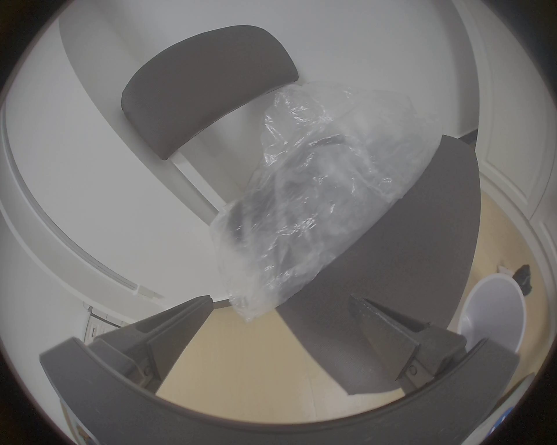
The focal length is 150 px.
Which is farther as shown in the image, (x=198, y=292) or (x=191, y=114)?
(x=198, y=292)

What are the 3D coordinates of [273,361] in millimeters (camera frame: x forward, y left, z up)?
(429, 18, -511)

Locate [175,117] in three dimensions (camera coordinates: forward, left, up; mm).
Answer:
(197, 182, 188)

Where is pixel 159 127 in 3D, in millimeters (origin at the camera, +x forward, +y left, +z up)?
(189, 208, 168)

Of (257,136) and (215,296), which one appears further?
(215,296)

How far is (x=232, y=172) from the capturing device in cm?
51.1

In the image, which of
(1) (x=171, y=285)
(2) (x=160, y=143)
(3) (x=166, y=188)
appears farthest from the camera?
(1) (x=171, y=285)

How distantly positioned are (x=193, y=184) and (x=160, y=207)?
0.089 metres

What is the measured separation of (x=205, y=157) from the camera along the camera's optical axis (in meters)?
0.391

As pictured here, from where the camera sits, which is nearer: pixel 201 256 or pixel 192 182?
pixel 192 182

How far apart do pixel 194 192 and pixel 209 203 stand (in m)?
0.042

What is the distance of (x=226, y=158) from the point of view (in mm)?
474

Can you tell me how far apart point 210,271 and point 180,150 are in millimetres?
363

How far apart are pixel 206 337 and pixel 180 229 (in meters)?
0.653

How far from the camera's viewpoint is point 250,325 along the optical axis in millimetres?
562

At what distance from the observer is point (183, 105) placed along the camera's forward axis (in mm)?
197

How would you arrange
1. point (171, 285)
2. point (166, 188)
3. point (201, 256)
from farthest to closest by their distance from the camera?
point (171, 285)
point (201, 256)
point (166, 188)

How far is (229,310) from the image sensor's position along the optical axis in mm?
659

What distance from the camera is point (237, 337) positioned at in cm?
54.9

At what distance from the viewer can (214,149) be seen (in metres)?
0.445

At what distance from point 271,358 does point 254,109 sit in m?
0.851

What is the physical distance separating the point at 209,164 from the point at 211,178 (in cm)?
9.3

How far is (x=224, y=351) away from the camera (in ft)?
1.703
